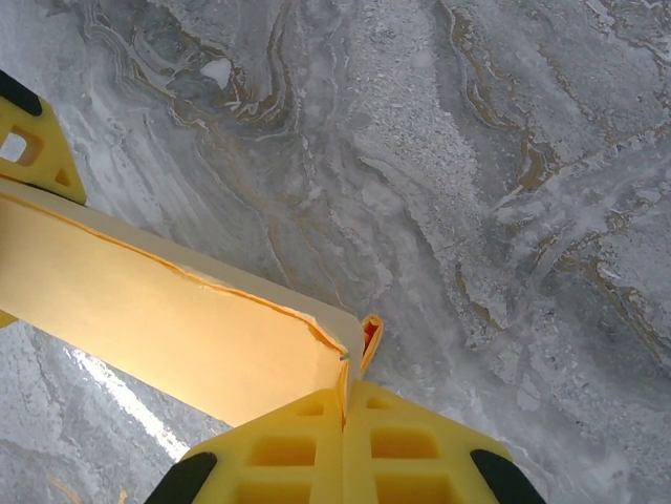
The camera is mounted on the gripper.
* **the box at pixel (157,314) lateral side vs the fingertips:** left
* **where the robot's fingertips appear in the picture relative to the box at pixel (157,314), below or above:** below
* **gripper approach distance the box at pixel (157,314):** 2.3cm
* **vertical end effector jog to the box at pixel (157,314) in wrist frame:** 1.0cm up
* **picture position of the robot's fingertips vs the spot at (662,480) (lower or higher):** higher
